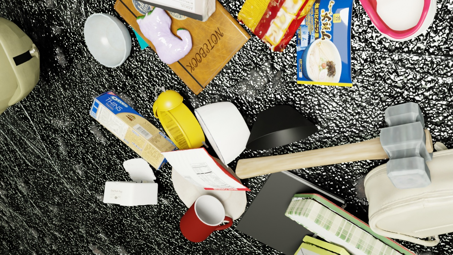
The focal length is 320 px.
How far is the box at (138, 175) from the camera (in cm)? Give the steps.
Endpoints: (104, 185), (158, 185)
Real span ≈ 13.3 cm
Span in pixels = 158 - 104 = 54 px
Distance = focal length × real span / span in pixels = 320 × 13.3 / 54 = 78.8 cm
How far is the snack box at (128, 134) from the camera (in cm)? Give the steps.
Endpoints: (94, 102), (166, 161)
Real span ≈ 21.4 cm
Span in pixels = √((166 - 94)² + (161 - 102)²) = 93 px
Distance = focal length × real span / span in pixels = 320 × 21.4 / 93 = 73.6 cm
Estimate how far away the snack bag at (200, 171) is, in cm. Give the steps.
Endpoints: (161, 153), (249, 190)
Real span ≈ 18.8 cm
Span in pixels = √((249 - 161)² + (190 - 153)²) = 95 px
Distance = focal length × real span / span in pixels = 320 × 18.8 / 95 = 63.3 cm
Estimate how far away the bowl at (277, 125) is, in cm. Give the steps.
Endpoints: (246, 146), (318, 129)
Real span ≈ 12.7 cm
Span in pixels = √((318 - 246)² + (146 - 129)²) = 74 px
Distance = focal length × real span / span in pixels = 320 × 12.7 / 74 = 54.9 cm
